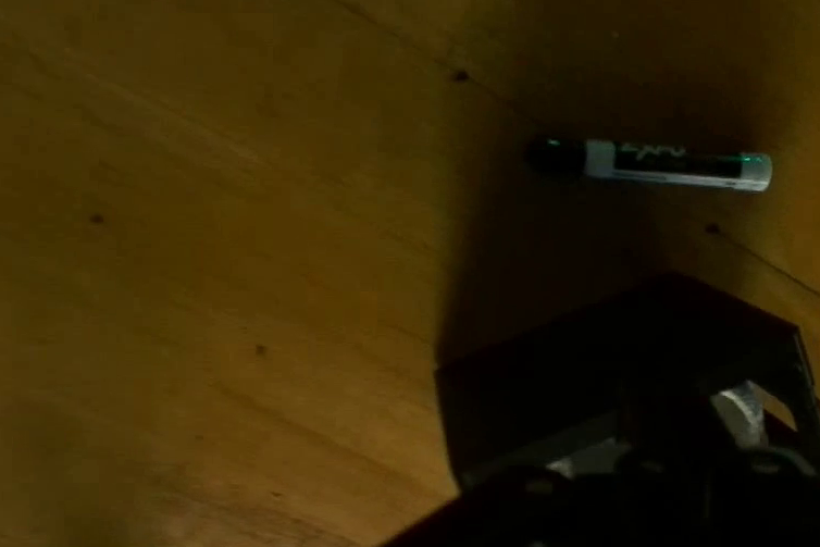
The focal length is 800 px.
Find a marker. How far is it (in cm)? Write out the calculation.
Location: (596, 158)
Endpoints: (526, 152), (770, 174)
Size in the image = √((770 − 526)² + (174 − 152)²) = 245 px
Real size ≈ 12.0 cm
Depth = focal length × real size ÷ size in the image = 800 × 12.0 ÷ 245 = 39.2 cm
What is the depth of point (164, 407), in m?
0.390
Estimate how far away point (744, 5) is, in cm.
38.6
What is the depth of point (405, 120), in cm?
37.6
